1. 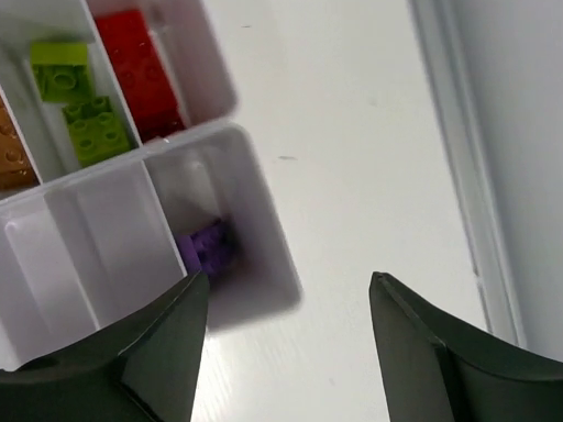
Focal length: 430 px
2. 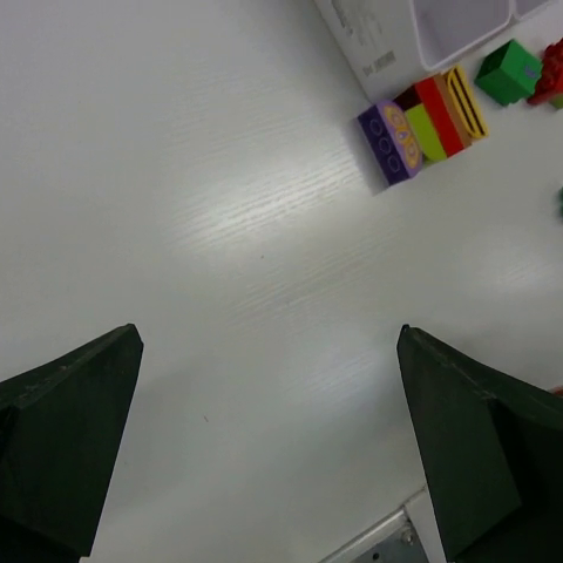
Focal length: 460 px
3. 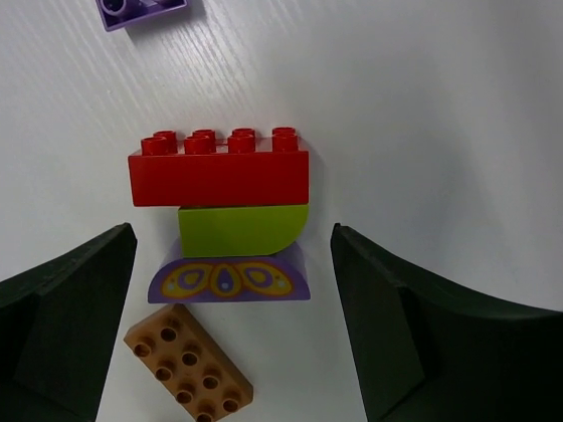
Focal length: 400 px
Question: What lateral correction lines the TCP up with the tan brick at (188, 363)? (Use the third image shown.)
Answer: Left 23 millimeters.

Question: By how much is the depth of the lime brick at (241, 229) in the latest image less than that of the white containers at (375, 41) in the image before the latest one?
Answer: 185 millimeters.

